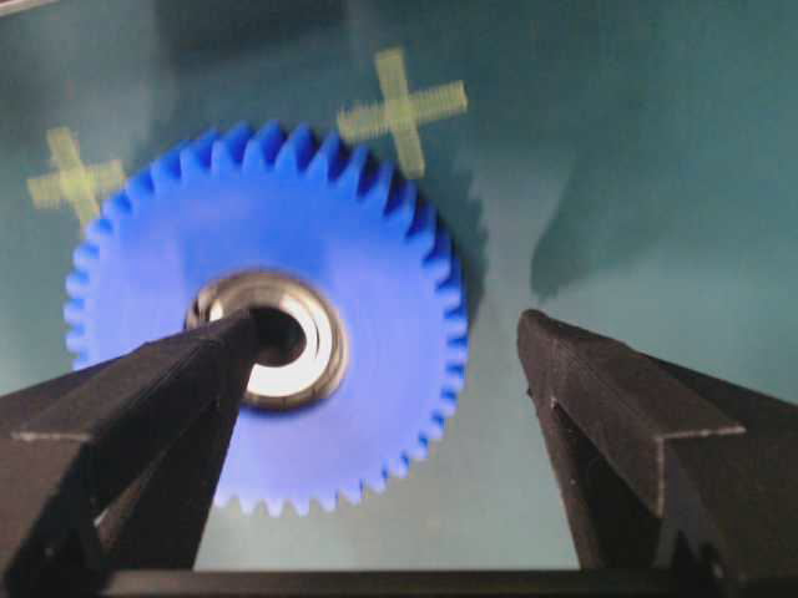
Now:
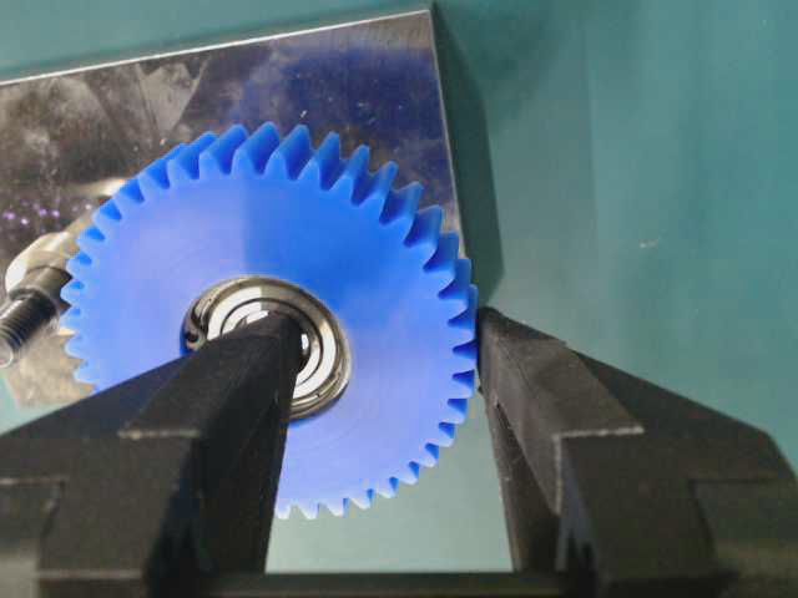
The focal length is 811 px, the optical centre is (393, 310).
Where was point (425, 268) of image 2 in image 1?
moved
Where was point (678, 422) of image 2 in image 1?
on the gripper
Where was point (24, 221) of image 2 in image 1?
out of view
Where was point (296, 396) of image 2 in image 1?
moved
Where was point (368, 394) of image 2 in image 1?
moved
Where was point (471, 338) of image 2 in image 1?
moved
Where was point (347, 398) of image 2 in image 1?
moved
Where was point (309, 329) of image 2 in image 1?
moved
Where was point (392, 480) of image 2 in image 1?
moved
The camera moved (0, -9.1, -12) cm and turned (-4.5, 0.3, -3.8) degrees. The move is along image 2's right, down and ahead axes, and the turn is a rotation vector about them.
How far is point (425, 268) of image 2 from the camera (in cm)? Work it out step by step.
Same point in image 1: it moved, so can't triangulate
Depth by eye ≈ 13.9 cm
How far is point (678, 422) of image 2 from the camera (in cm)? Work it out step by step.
Same point in image 1: it moves with the camera, so can't triangulate
Depth by eye ≈ 9.4 cm
